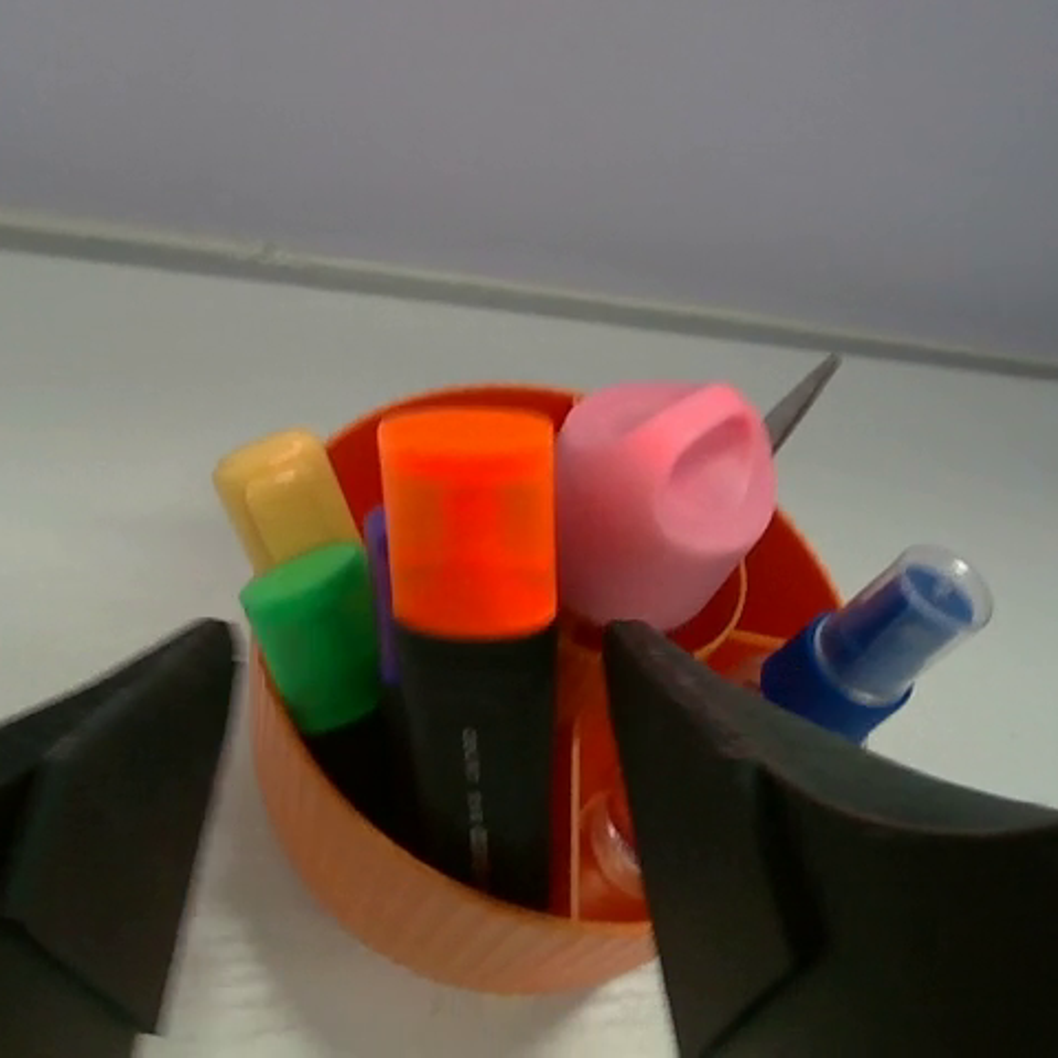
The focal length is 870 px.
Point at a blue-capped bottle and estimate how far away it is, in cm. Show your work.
Position in the image: (847, 673)
Endpoints: (843, 606), (908, 696)
Apparent size = √((908 − 843)² + (696 − 606)²) = 111 px
True size ≈ 1.8 cm
Depth = focal length × true size / apparent size = 870 × 1.8 / 111 = 14.1 cm
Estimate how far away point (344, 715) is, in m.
0.173
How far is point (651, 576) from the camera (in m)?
0.153
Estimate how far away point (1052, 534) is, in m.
0.407
